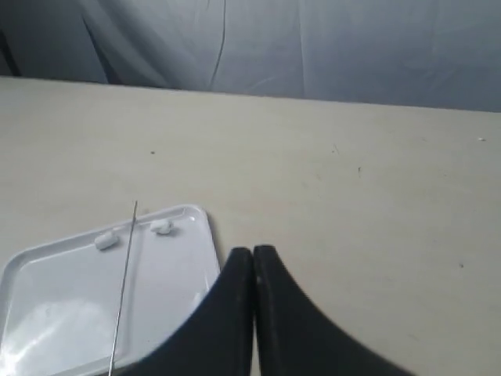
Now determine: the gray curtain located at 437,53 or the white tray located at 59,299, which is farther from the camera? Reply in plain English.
Checking the gray curtain located at 437,53 against the white tray located at 59,299, the farther from the camera turns out to be the gray curtain.
